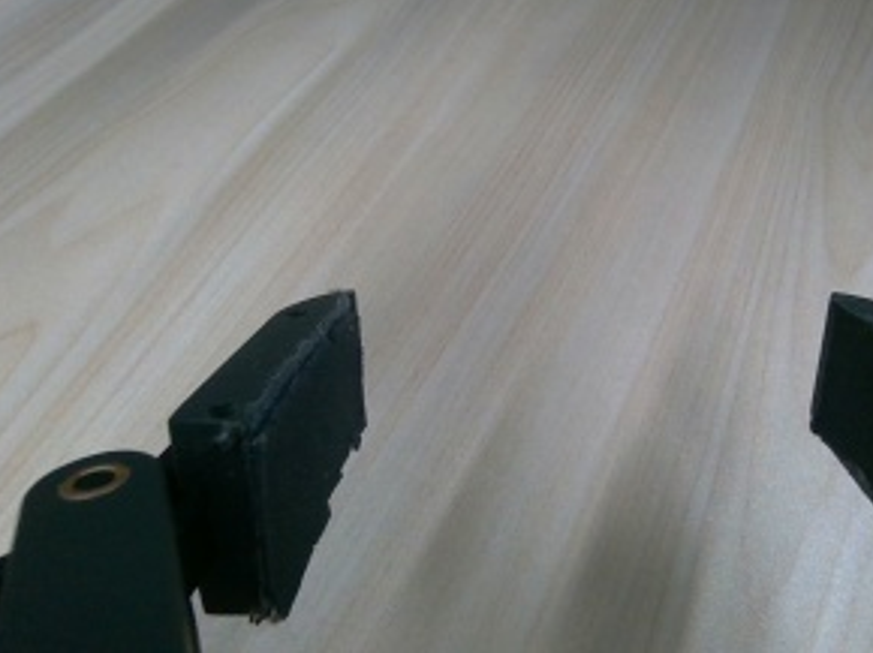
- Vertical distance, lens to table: 136 millimetres.
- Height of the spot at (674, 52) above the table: 0 millimetres.
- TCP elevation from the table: 35 millimetres.
